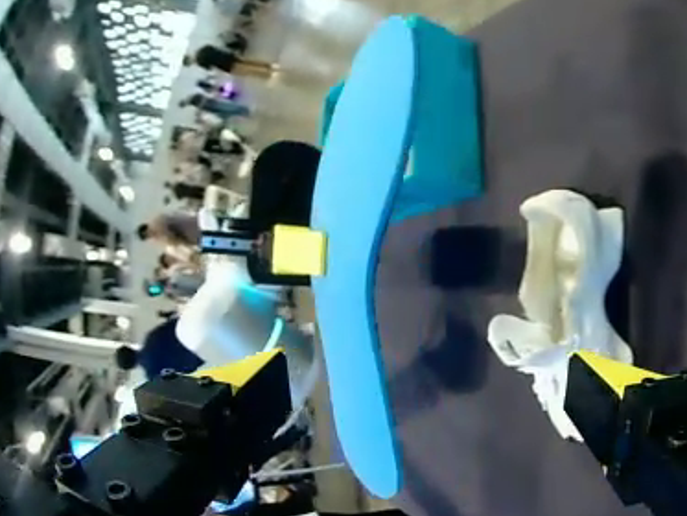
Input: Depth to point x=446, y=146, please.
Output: ~54.6 centimetres
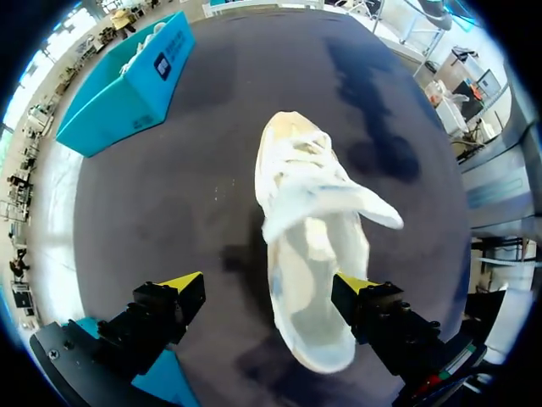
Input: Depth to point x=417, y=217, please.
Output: ~22.2 centimetres
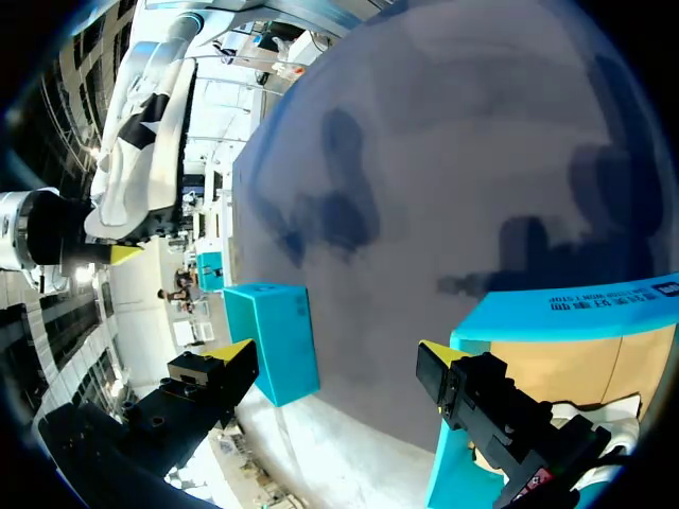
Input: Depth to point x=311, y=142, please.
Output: ~49.6 centimetres
